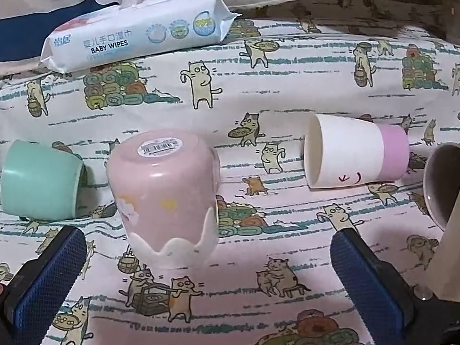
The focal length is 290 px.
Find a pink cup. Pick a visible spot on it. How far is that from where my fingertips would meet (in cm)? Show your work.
Where the fingertips would meet: pixel (205, 220), depth ≈ 13.1 cm
Pink cup: pixel (164, 175), depth ≈ 19.4 cm
Ahead = object depth - fingertip depth = 19.4 - 13.1 = 6.3 cm
Right of the fingertips ≈ -2.8 cm
Down from the fingertips ≈ -1.4 cm
Distance = sqrt(ahead^2 + right^2 + down^2) = sqrt(6.3^2 + (-2.8)^2 + (-1.4)^2) = 7.0 cm
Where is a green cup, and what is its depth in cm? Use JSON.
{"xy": [41, 175], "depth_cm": 28.0}
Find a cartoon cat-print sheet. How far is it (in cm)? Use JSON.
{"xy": [253, 344], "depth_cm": 15.0}
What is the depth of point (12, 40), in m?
0.309
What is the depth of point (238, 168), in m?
0.346
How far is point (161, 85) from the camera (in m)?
0.310
